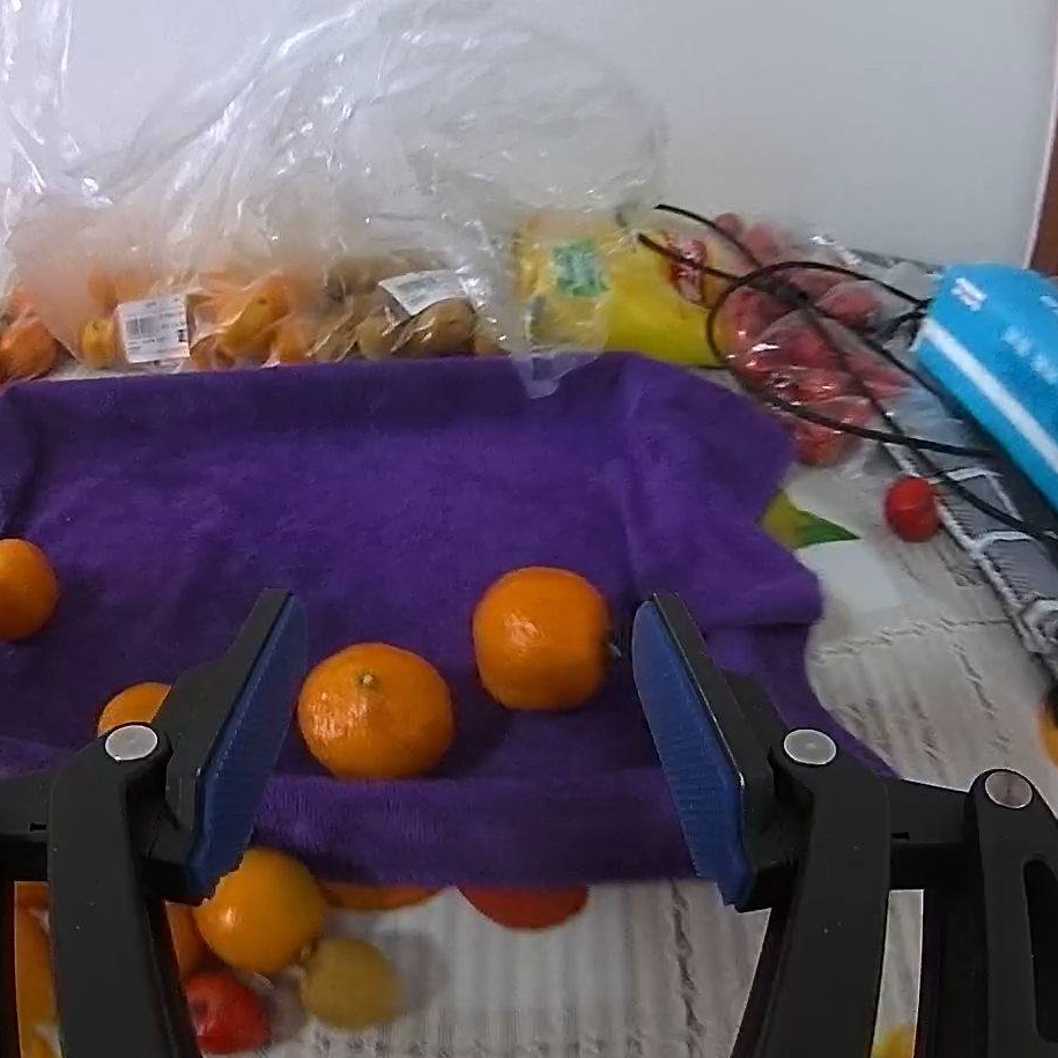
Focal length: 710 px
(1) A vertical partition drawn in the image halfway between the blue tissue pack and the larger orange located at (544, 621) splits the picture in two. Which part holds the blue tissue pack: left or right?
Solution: right
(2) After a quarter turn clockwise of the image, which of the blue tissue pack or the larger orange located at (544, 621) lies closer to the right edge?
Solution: the blue tissue pack
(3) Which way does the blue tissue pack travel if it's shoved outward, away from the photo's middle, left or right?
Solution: right
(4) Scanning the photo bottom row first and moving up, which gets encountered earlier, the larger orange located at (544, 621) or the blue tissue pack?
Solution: the larger orange
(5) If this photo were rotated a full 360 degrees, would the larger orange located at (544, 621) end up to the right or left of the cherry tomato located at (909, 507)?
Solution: left
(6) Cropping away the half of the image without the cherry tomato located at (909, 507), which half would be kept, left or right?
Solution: right
